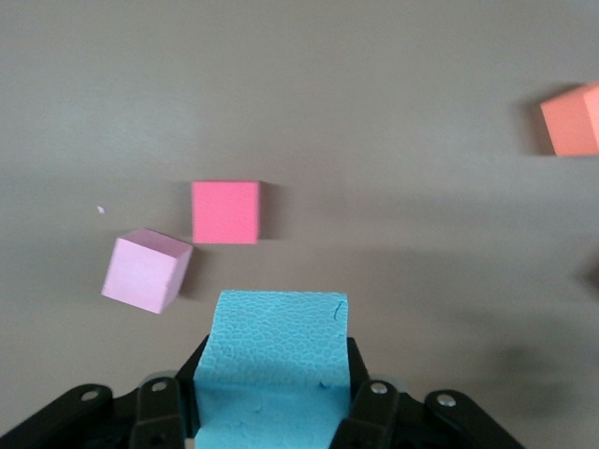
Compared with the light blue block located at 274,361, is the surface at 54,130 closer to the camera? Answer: No
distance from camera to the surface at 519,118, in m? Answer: 0.407 m
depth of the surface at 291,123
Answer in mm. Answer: 396 mm
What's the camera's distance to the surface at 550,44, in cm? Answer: 39.5 cm
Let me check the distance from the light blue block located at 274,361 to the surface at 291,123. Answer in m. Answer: 0.313 m
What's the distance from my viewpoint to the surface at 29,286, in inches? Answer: 16.2 in
